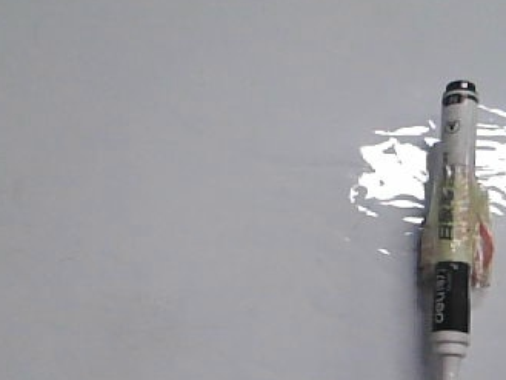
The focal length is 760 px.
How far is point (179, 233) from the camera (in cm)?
32.1
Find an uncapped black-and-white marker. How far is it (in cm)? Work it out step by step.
Pixel: (449, 254)
Endpoints: (435, 245), (473, 246)
Size in the image = √((473 - 435)² + (246 - 245)²) = 38 px
Real size ≈ 1.5 cm
Distance from the camera = focal length × real size / size in the image = 760 × 1.5 / 38 = 30.0 cm
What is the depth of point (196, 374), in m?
0.301
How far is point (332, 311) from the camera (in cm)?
31.2
